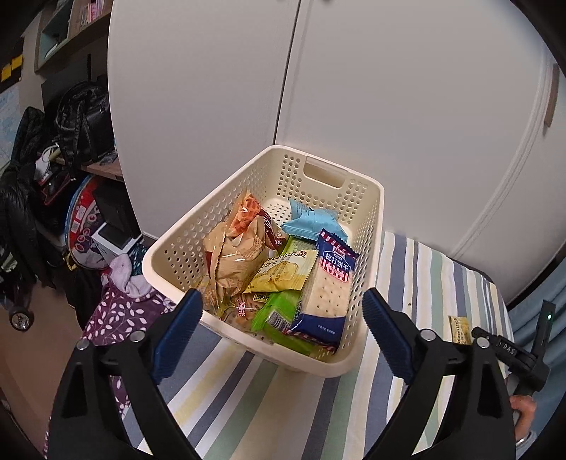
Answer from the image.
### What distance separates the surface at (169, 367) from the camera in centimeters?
6.3 cm

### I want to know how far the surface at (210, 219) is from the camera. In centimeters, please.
23.5 cm

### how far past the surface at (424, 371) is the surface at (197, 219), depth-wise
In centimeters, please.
16.9 cm

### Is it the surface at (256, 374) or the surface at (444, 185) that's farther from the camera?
the surface at (444, 185)

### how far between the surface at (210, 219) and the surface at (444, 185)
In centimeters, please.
36.9 cm

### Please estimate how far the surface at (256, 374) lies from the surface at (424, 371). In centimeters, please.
19.0 cm

